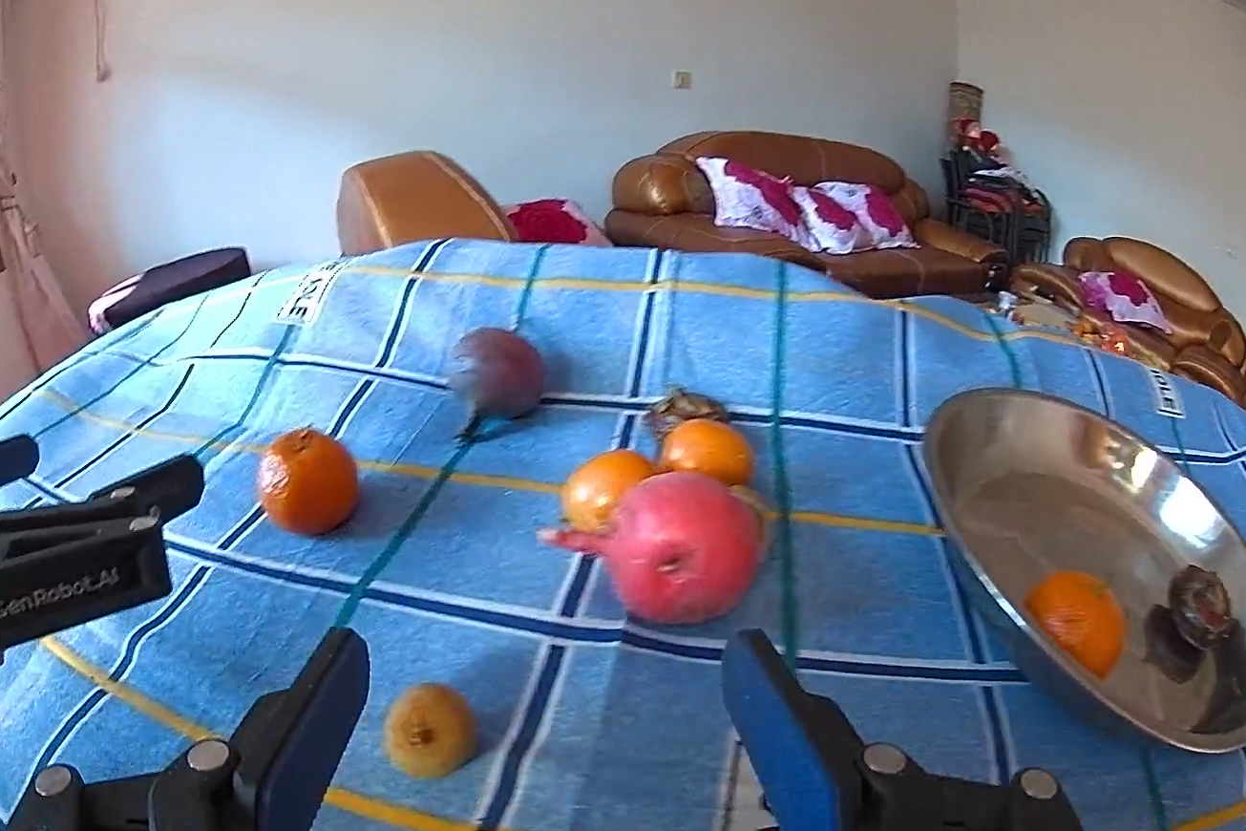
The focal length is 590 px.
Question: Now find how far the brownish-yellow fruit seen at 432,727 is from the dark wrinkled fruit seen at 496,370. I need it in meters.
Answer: 0.188 meters

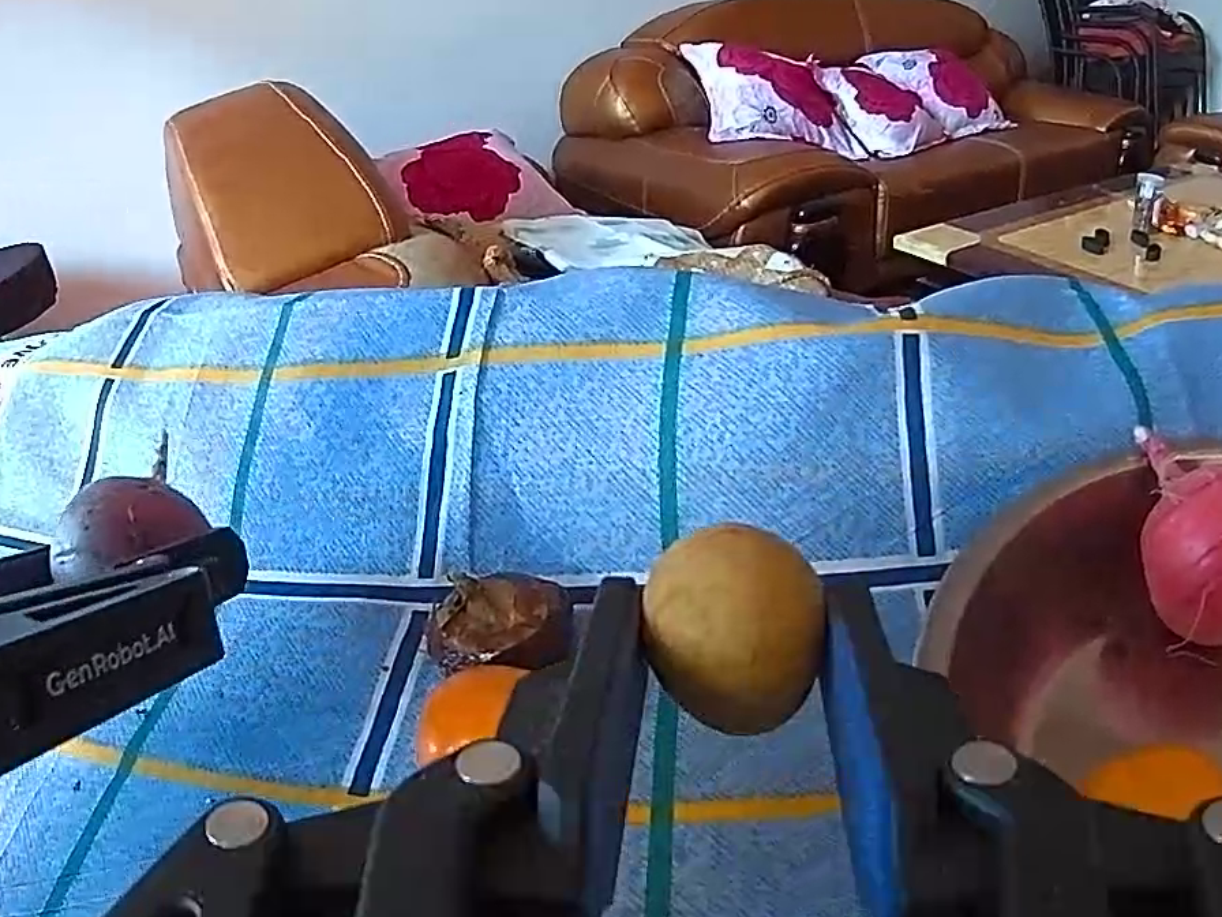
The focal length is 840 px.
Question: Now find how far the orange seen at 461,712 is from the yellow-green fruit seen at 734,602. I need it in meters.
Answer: 0.101 meters

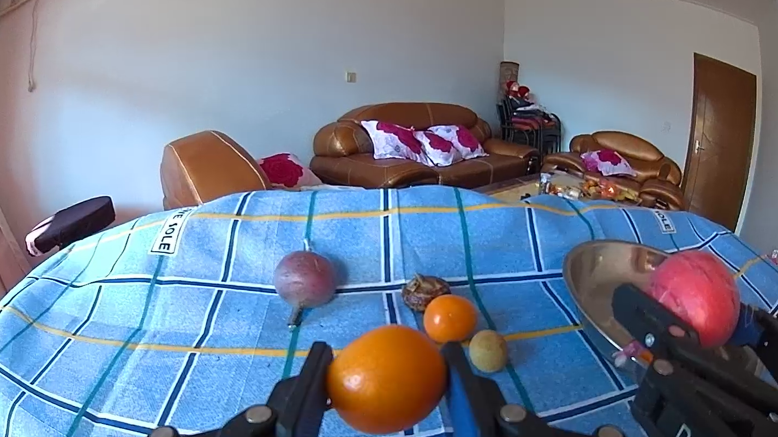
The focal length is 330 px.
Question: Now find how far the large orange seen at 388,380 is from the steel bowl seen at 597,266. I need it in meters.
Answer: 0.305 meters

